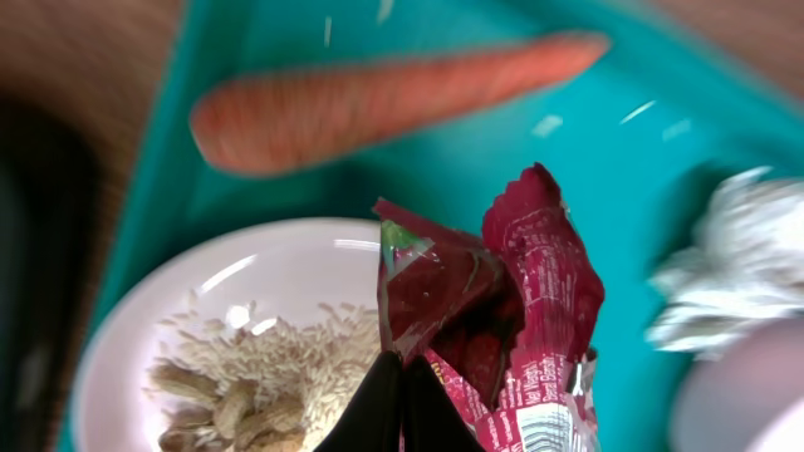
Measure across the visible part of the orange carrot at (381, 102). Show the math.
Actual size ≈ 12.3 cm
Edges: (194, 138), (593, 63)
Size in the image = sqrt((593 - 194)^2 + (138 - 63)^2) = 406 px
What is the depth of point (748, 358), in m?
0.165
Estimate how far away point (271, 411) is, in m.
0.155
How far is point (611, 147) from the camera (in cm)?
15.1
